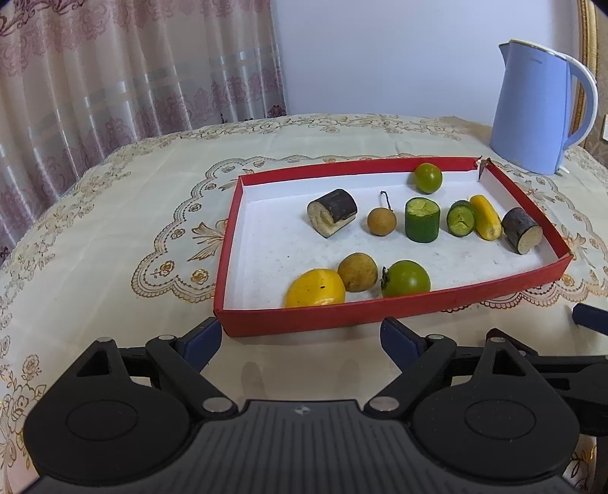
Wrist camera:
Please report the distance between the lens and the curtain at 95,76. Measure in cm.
56.8 cm
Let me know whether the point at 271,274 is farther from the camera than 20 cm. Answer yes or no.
Yes
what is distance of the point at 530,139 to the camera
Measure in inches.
13.4 in
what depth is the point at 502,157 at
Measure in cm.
40.0 cm
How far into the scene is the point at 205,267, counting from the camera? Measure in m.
0.257 m
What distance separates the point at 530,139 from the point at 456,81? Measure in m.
0.797 m
